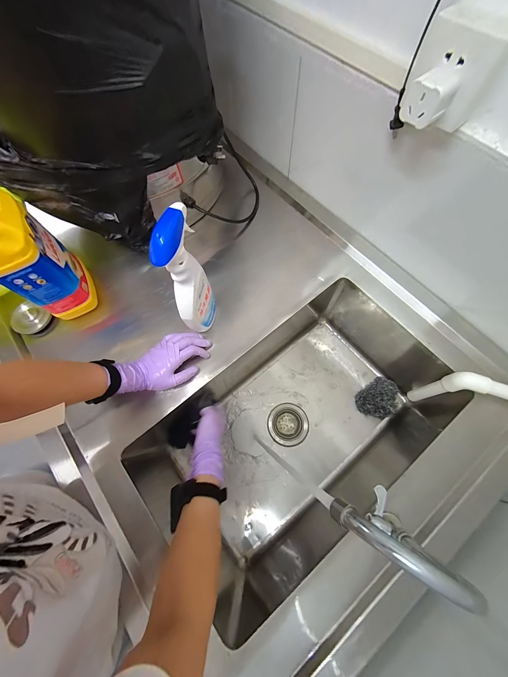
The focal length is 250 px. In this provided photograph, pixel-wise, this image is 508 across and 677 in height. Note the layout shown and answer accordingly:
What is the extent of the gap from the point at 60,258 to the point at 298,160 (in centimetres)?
58.1

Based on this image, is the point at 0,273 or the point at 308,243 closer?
the point at 0,273

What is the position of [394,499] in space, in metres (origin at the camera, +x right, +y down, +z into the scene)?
(0.254, 0.291, 0.447)

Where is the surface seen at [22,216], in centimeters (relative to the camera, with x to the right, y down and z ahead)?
(-39.1, -20.6, 41.6)

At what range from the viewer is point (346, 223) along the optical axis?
0.601m

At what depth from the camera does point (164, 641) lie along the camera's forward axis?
0.794 feet

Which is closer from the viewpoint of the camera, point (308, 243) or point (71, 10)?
point (71, 10)

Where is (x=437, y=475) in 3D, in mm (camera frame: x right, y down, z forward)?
(334, 250, 450)

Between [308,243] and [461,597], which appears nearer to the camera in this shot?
[461,597]

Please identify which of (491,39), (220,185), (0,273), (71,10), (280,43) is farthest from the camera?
(220,185)

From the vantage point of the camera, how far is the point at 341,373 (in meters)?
0.741

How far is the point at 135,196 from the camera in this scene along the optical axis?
51.5 cm

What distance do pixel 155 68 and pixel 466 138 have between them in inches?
18.23

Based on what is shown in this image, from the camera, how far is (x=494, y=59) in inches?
10.70

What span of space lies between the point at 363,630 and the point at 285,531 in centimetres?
25.9

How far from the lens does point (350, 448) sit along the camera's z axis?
0.665 meters

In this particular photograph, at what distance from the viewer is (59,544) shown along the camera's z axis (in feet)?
0.791

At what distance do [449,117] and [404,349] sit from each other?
539 millimetres

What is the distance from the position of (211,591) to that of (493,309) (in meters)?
0.642

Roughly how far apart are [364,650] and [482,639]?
0.190 meters

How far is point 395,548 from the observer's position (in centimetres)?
22.0

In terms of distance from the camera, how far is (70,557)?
0.808 ft

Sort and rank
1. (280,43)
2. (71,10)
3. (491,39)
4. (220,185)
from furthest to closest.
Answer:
(220,185)
(280,43)
(71,10)
(491,39)
